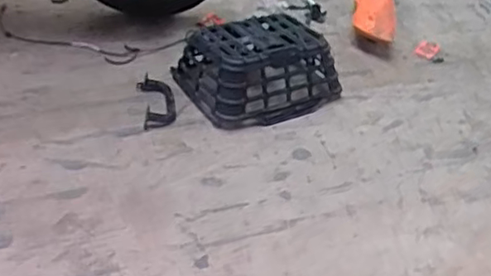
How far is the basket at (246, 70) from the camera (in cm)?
129.2
